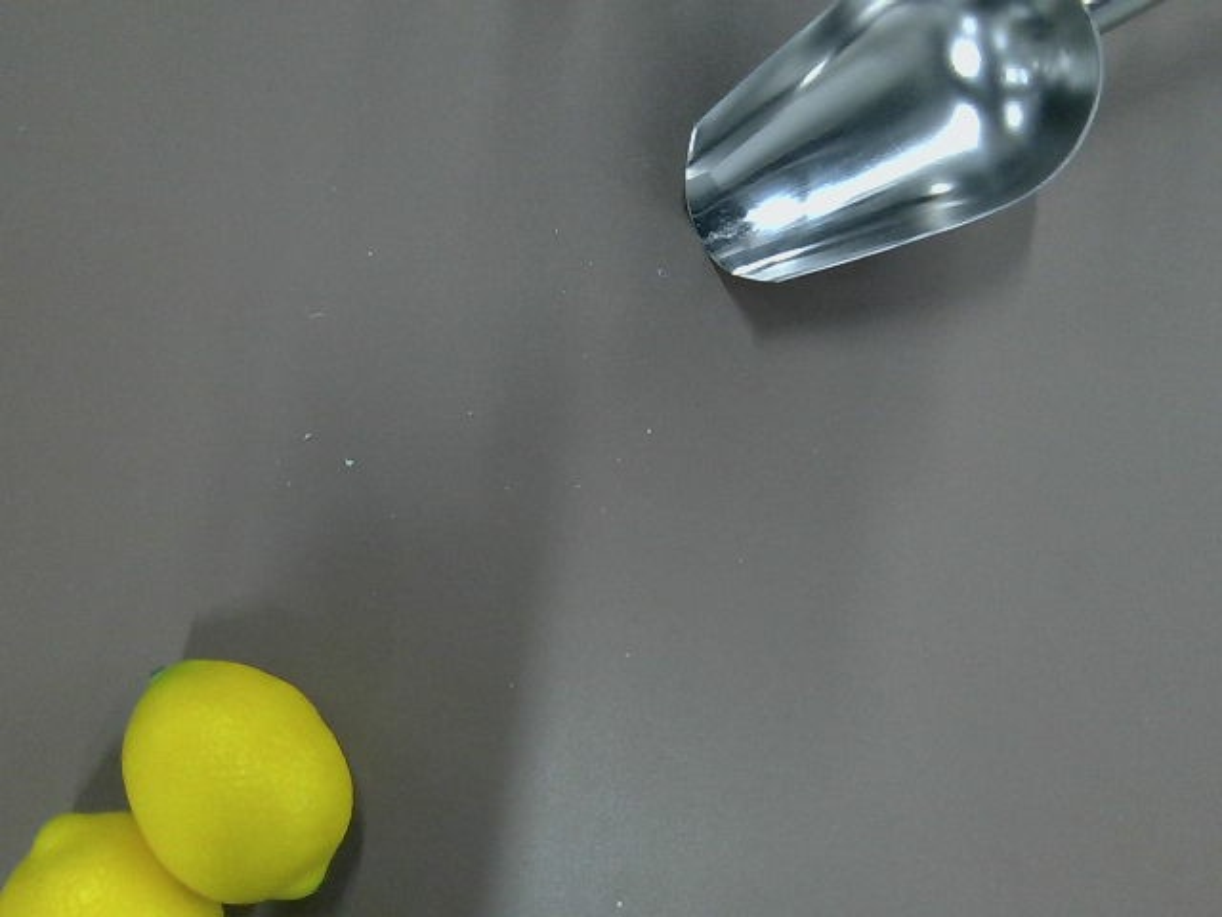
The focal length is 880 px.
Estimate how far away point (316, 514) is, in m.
0.345
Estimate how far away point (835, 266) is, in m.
0.342
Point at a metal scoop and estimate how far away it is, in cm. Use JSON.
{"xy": [902, 119], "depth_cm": 32.2}
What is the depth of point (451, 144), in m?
0.350
